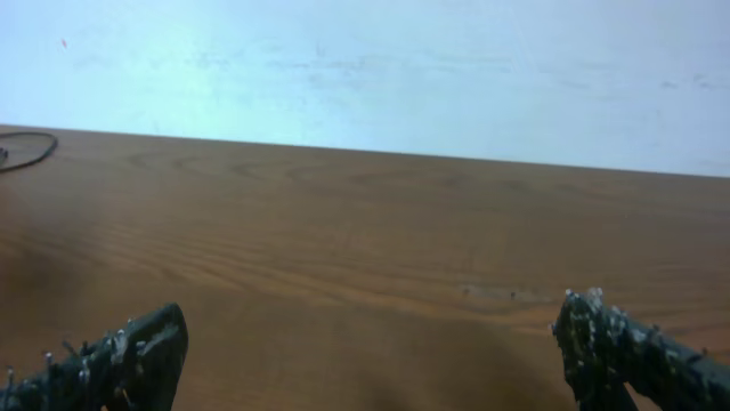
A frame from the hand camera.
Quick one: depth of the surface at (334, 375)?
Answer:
Close to 28.3cm.
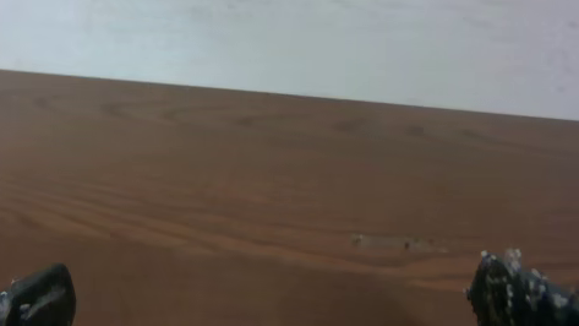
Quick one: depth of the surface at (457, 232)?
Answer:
Close to 37.1cm.
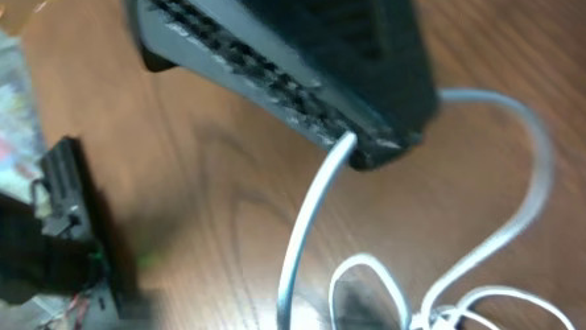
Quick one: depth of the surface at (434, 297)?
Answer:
Close to 33.2cm.
